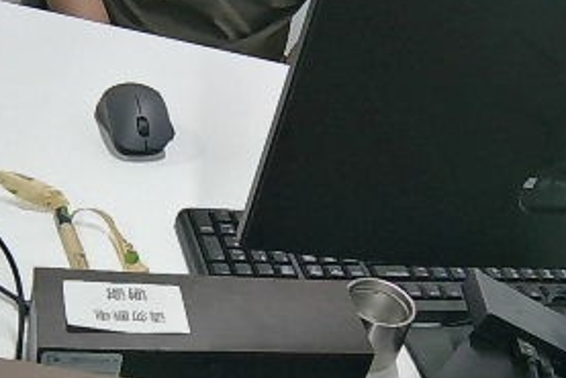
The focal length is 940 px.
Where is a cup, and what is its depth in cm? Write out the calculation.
Pixel: (383, 303)
Opposite edges: (375, 278), (397, 355)
Apparent size = sqrt((397 - 375)^2 + (355 - 278)^2) = 80 px
Actual size: about 6.3 cm
Depth = focal length * actual size / apparent size = 940 * 6.3 / 80 = 74.0 cm
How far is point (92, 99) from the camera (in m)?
0.970
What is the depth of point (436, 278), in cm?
82.0
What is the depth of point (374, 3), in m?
0.494
